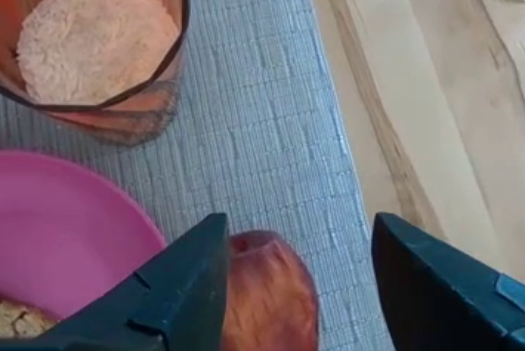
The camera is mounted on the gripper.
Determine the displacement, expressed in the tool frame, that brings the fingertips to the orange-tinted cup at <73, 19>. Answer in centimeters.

10.0cm left, 3.9cm up, 13.6cm forward

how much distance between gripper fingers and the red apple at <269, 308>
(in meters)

approximately 0.132m

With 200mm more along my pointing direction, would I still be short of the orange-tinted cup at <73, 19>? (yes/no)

no

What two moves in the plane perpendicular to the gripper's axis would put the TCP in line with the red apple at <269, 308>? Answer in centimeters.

0.9cm left, 9.0cm down

